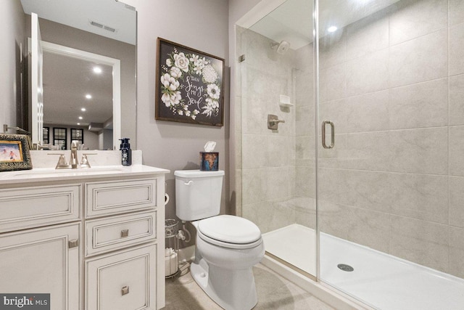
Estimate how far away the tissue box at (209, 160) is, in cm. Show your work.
Edge pixels: (209, 151), (209, 171)
Real span ≈ 15.5 cm
Apparent span = 171 - 151 = 20 px
Focal length ≈ 210 px
Depth = focal length * real span / apparent span = 210 * 15.5 / 20 = 162.8 cm
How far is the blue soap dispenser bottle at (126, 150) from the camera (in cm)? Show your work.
Edge pixels: (124, 137), (127, 166)
Real span ≈ 19.6 cm
Apparent span = sqrt((127 - 124)^2 + (166 - 137)^2) = 29 px
Depth = focal length * real span / apparent span = 210 * 19.6 / 29 = 141.9 cm
